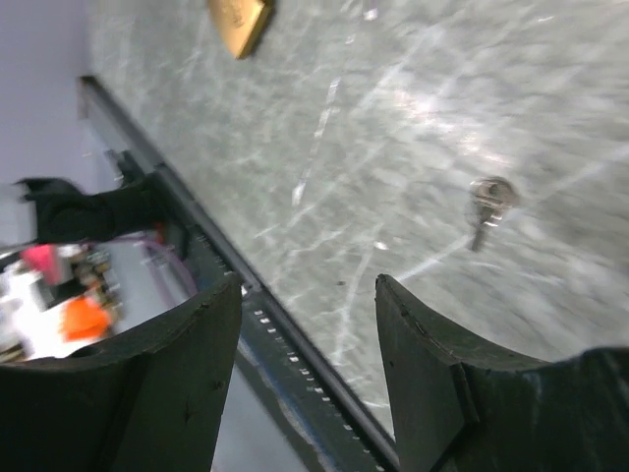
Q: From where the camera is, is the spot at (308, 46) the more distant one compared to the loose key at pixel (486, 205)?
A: Yes
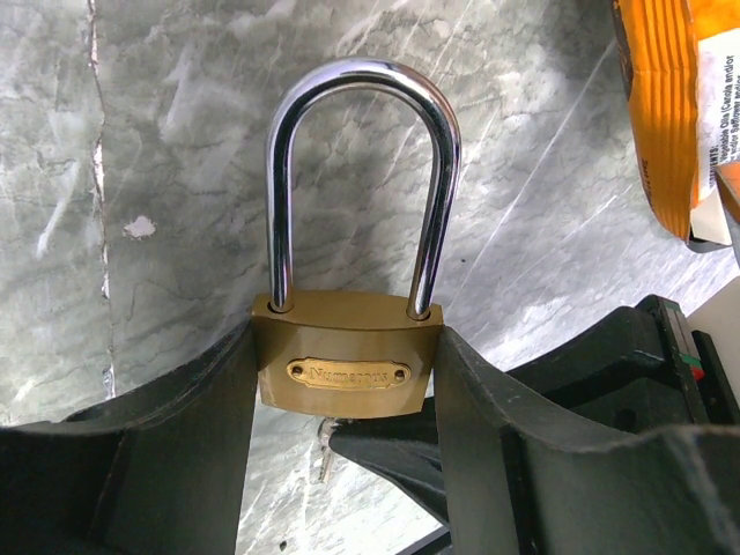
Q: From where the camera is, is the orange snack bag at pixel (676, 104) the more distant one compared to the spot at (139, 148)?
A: Yes
